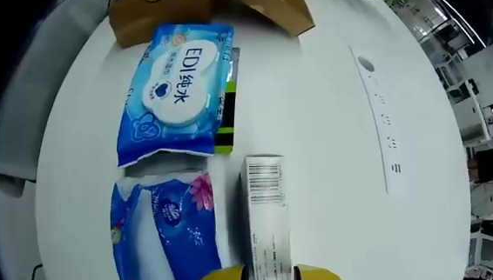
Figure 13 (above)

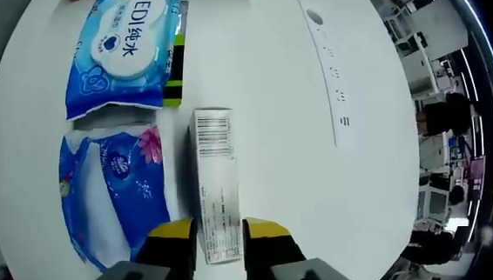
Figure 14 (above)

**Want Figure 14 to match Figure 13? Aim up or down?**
up

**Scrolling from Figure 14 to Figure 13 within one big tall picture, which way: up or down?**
up

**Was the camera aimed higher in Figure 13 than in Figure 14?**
yes

